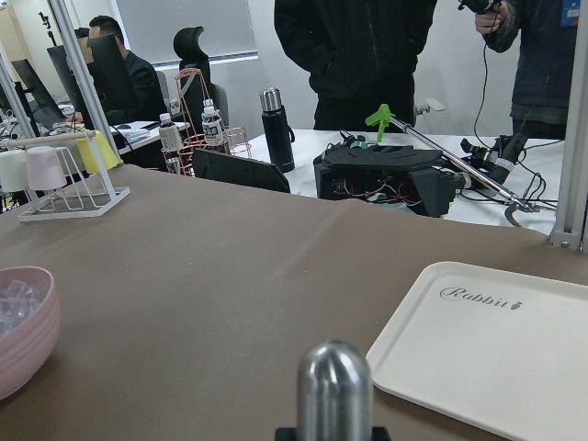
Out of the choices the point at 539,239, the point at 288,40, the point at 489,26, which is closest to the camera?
the point at 539,239

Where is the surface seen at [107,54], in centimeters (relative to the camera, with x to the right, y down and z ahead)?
(-83.9, -73.4, 189.3)

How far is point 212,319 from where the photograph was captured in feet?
1.81

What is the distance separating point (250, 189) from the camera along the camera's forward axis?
36.48 inches

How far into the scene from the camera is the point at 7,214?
106.9 cm

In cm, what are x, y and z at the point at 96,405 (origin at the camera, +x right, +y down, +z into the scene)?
(-21.2, 19.9, 45.3)

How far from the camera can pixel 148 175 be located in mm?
1143

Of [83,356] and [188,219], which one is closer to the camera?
[83,356]

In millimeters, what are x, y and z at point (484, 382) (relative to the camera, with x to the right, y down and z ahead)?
(176, 152, 393)

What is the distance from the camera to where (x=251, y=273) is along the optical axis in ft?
2.07

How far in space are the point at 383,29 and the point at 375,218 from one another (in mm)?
985

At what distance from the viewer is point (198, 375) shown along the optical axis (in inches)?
18.40

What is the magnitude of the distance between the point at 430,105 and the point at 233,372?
7.028ft

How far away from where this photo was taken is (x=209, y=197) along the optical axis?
3.054ft

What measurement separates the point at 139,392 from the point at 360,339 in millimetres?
248

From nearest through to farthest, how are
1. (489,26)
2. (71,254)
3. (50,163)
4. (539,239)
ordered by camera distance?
(539,239), (71,254), (50,163), (489,26)

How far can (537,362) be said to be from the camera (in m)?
0.40

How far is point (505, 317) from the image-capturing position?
0.46m

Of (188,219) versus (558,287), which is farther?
(188,219)

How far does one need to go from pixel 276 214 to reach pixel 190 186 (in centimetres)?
31.7

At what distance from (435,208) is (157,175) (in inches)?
27.96

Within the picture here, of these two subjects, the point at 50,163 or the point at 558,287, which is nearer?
the point at 558,287

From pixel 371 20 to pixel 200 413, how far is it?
1.37 m
